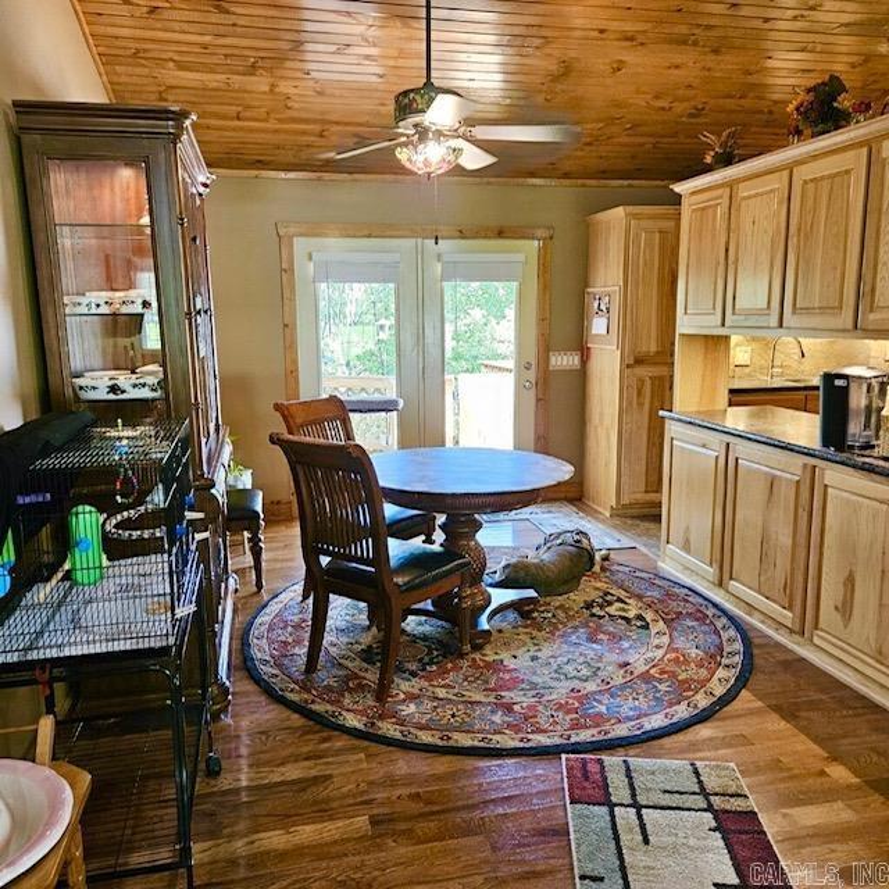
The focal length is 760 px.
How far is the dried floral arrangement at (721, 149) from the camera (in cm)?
395.9
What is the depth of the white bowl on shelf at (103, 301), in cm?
262.1
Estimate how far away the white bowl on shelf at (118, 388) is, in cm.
264.5
